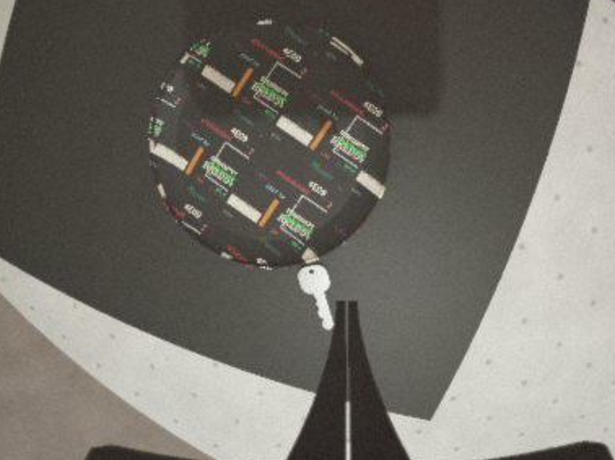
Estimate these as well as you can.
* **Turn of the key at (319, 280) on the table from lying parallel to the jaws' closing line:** 76°
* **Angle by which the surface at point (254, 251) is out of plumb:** 65°
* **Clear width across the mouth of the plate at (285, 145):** 17.1 cm
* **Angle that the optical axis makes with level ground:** 73°
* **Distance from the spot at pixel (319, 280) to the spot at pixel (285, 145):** 10.1 cm
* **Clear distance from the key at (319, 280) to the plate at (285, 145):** 1.0 cm
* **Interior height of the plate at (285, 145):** 1.0 cm
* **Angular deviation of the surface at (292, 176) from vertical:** 90°
